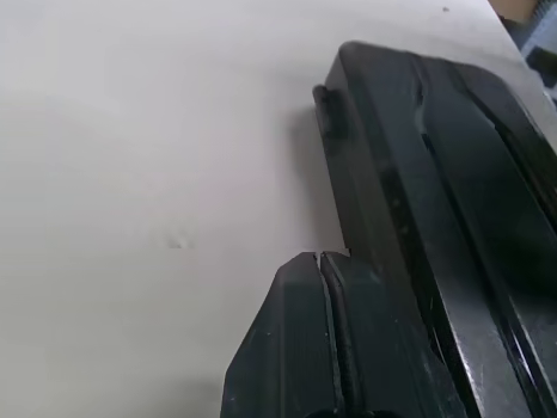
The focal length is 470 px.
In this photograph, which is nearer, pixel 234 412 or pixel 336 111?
pixel 234 412

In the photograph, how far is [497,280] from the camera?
0.120m

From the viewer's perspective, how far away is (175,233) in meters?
0.133

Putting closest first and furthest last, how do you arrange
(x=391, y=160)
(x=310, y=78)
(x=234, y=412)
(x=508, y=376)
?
(x=234, y=412)
(x=508, y=376)
(x=391, y=160)
(x=310, y=78)

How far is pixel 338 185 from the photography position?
16.1 centimetres

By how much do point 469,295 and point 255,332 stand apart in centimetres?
6.7

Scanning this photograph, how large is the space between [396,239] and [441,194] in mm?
23

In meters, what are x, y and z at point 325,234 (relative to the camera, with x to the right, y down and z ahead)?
(0.015, 0.008, 0.154)

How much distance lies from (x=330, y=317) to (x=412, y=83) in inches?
5.11

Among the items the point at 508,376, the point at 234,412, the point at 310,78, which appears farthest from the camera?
the point at 310,78

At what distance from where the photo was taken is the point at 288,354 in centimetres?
6.3

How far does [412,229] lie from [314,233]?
0.120 ft

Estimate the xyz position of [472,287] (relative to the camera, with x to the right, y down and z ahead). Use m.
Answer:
(0.048, 0.019, 0.116)

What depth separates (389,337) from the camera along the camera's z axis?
6.5 centimetres

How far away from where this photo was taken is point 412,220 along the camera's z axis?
0.127m

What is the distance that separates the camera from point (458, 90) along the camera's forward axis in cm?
18.2

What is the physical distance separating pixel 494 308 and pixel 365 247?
38 millimetres

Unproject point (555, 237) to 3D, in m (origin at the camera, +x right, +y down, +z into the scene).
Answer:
(0.082, 0.008, 0.139)

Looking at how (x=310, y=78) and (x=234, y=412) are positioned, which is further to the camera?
(x=310, y=78)

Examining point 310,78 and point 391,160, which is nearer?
point 391,160

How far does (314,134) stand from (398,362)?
132mm

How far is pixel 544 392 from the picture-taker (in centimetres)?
10.3

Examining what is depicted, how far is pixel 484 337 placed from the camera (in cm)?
10.7
